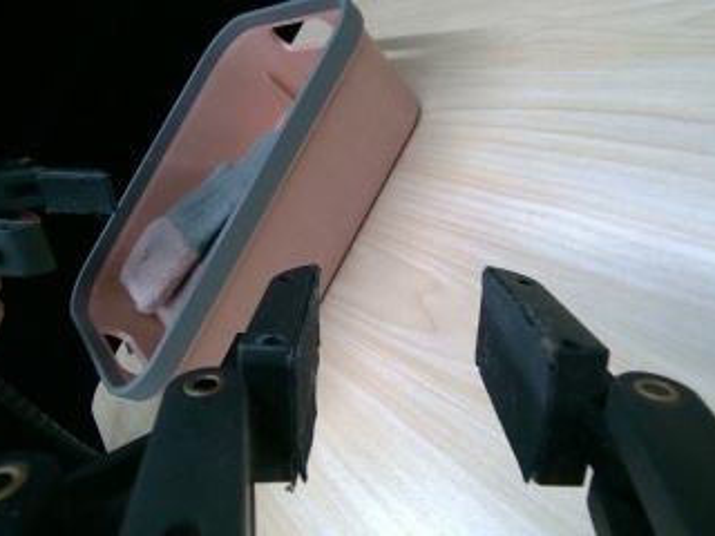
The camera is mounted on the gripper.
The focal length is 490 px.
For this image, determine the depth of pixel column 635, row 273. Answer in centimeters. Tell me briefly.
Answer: Looks like 20.0cm.
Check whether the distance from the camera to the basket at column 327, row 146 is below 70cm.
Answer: yes
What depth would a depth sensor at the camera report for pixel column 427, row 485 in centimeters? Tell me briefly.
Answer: 22.3cm from the camera.
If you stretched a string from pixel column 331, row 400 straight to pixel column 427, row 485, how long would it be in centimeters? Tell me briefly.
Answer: approx 7.9cm
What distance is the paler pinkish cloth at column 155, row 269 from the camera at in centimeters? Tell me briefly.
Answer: Somewhere near 29.3cm.
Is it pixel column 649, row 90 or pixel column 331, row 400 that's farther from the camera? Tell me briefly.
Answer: Looks like pixel column 331, row 400.
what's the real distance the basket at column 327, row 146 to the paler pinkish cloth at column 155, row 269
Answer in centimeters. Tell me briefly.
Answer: About 12.8cm.
